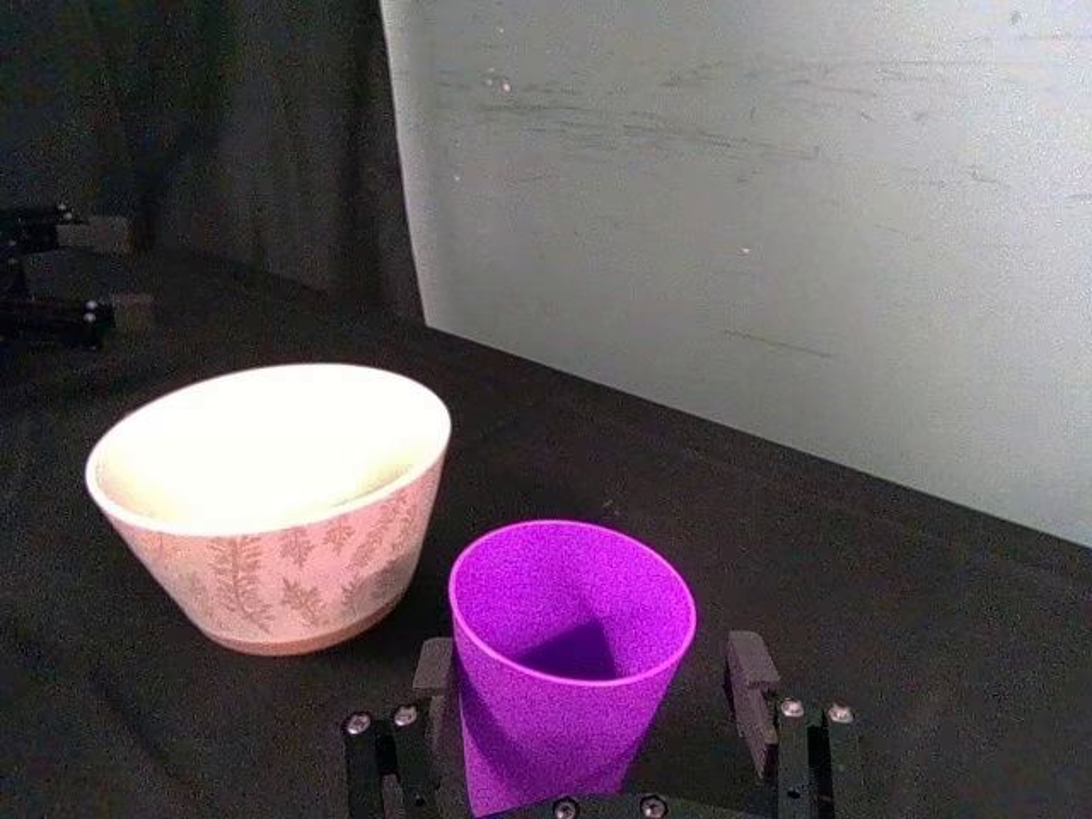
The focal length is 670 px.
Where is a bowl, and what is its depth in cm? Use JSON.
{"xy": [275, 495], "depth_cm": 32.7}
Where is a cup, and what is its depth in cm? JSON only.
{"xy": [572, 623], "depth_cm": 16.7}
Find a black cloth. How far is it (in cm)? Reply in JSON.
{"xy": [903, 681], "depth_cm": 28.0}
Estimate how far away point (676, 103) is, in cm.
68.9
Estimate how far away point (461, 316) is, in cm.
99.7
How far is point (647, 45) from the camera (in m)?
0.685
